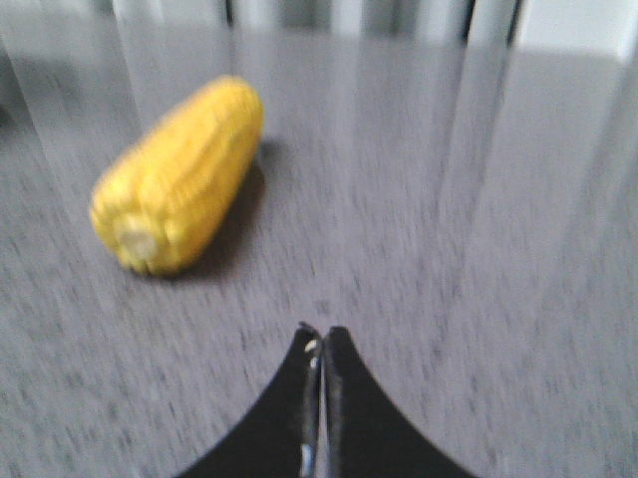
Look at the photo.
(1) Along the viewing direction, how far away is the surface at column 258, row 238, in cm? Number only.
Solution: 24.9
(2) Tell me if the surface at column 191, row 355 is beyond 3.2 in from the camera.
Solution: yes
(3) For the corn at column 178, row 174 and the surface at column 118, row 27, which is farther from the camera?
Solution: surface at column 118, row 27
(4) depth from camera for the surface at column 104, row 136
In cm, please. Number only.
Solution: 34.5
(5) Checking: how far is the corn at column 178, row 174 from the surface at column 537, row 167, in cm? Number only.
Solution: 24.2
